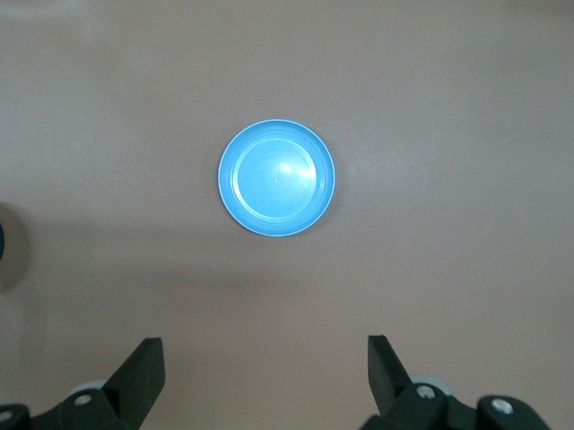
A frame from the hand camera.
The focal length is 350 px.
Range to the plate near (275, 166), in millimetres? around 598mm
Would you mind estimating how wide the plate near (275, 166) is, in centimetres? around 19.7cm
